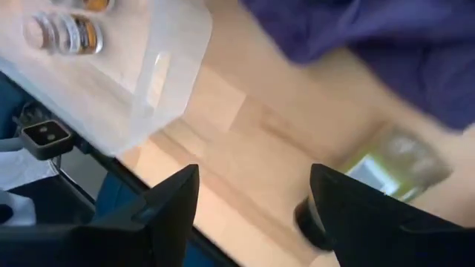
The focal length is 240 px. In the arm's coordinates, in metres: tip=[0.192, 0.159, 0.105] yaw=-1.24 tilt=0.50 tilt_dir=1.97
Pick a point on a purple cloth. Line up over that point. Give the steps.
Purple cloth: at (410, 35)
Spot straight below the gripper: (312, 112)
Error right in the image ≈ 0.051 m
Error up in the image ≈ 0.059 m
Image right, in the arm's axes = (cos(yaw), sin(yaw)) = (cos(-1.24), sin(-1.24)) = (0.325, -0.946)
Image up, in the arm's axes = (-sin(yaw), cos(yaw)) = (0.946, 0.325)
Move = error right × image right + error up × image up = 0.051 × (0.325, -0.946) + 0.059 × (0.946, 0.325) = (0.072, -0.029) m
Target = tip + move = (0.192, 0.159) + (0.072, -0.029) = (0.264, 0.130) m
Length of the move = √(0.072² + (-0.029)²) = 0.078 m
Lined up to begin with (within 0.02 m)? 0.078 ≥ 0.02, so no
